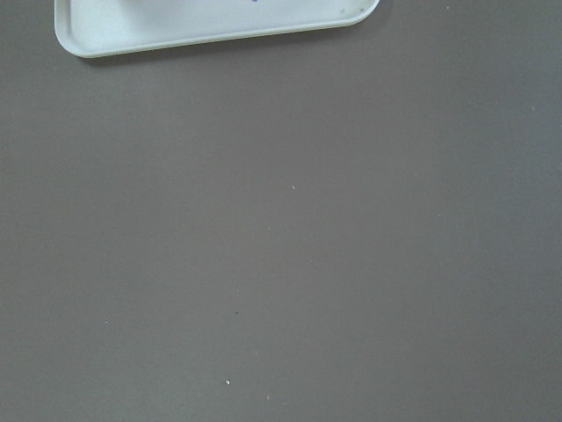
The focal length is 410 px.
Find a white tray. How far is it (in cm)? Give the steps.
Pixel: (92, 28)
Opposite edges: (55, 28), (320, 28)
Span in pixels = 320 - 55 = 265 px
Real span ≈ 25.3 cm
Distance = focal length × real span / span in pixels = 410 × 25.3 / 265 = 39.1 cm
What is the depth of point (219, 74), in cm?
37.5
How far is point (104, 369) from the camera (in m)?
0.374
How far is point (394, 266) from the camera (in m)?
0.346
